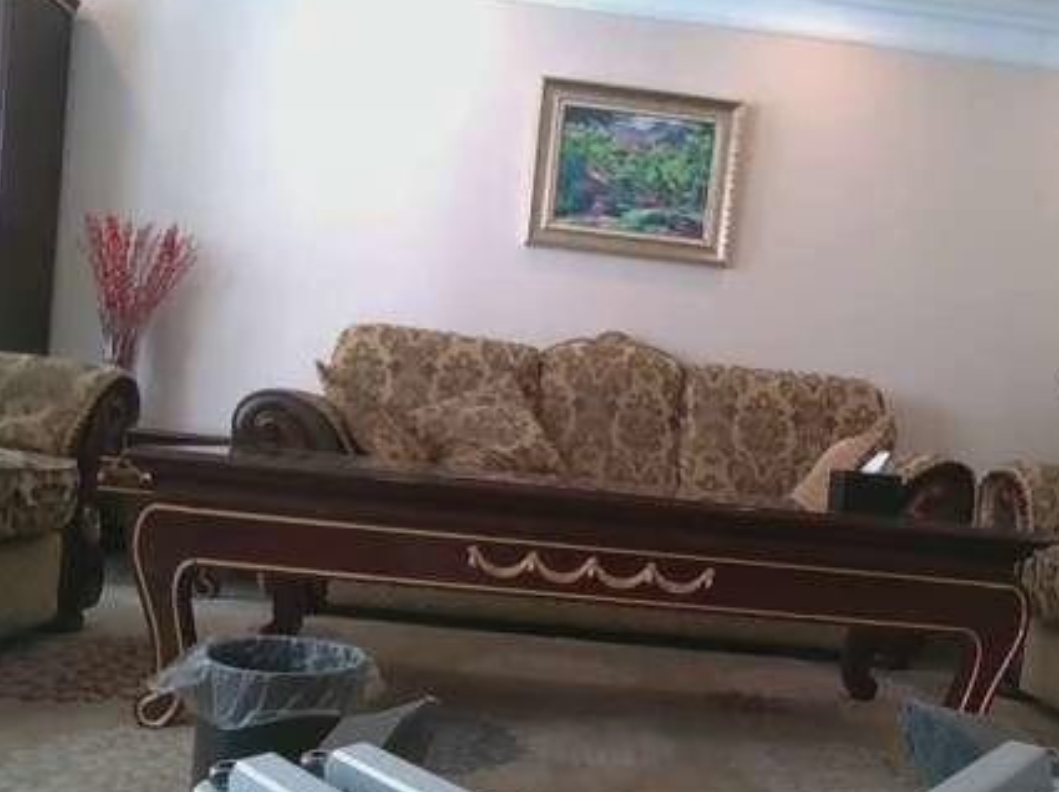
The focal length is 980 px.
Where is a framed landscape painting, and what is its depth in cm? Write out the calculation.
Pixel: (631, 163)
Endpoints: (535, 160), (734, 182)
Size in the image = √((734 − 535)² + (182 − 160)²) = 200 px
Actual size ≈ 77.6 cm
Distance from the camera = focal length × actual size / size in the image = 980 × 77.6 / 200 = 380.2 cm
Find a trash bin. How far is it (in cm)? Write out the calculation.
Pixel: (255, 693)
Endpoints: (195, 714), (377, 670)
Size in the image = √((377 − 195)² + (714 − 670)²) = 187 px
Actual size ≈ 23.8 cm
Distance from the camera = focal length × actual size / size in the image = 980 × 23.8 / 187 = 124.7 cm
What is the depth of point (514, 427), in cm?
334.6
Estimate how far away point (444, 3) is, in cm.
373.0
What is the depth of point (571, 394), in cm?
354.2
